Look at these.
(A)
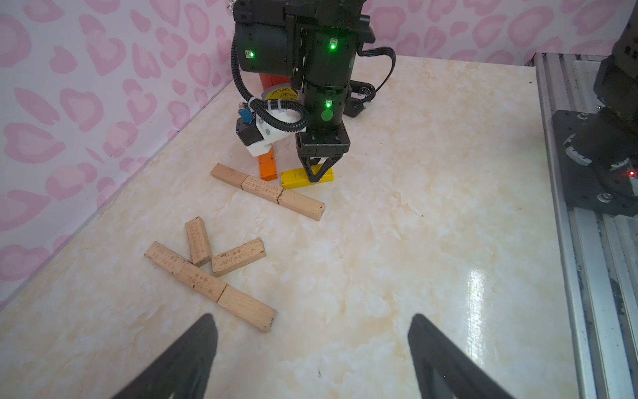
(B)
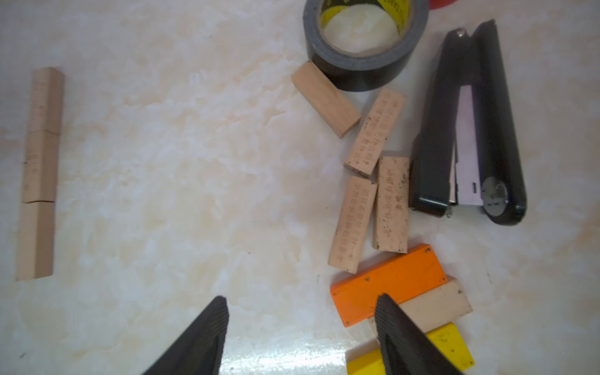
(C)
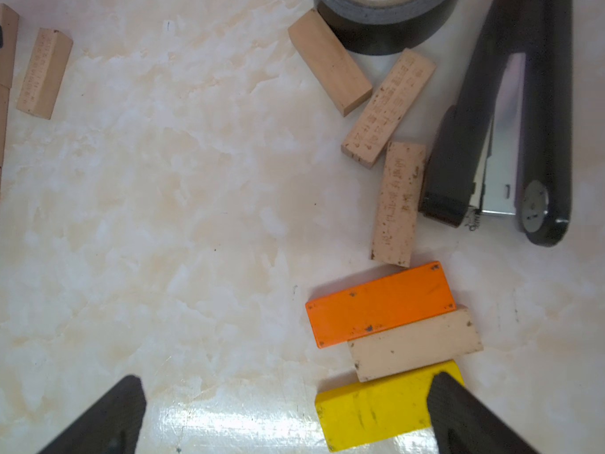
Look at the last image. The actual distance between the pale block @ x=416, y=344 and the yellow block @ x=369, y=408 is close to 4.7 centimeters.
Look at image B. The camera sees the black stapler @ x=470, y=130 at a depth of 16.8 centimeters.
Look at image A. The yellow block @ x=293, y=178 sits 38.3 centimeters from the camera.
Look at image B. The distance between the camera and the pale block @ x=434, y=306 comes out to 16.3 centimeters.
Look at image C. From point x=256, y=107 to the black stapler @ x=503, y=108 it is 16.6 centimeters.
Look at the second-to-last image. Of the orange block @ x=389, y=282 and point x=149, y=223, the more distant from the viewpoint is point x=149, y=223.
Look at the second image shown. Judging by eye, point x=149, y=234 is 21.9 centimeters from the camera.
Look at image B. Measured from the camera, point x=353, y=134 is 20.5 centimeters away.
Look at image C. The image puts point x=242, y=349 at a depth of 22.0 centimeters.
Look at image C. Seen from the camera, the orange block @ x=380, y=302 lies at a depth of 19.5 centimeters.
